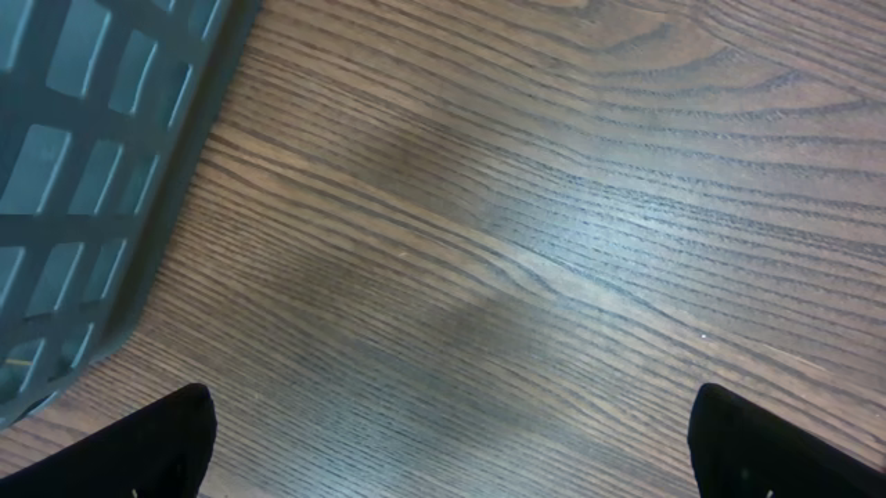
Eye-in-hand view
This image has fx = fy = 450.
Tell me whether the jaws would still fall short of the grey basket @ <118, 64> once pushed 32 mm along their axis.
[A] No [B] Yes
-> B
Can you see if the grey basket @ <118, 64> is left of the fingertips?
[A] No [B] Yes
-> B
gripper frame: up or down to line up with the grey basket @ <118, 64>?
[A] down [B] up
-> B
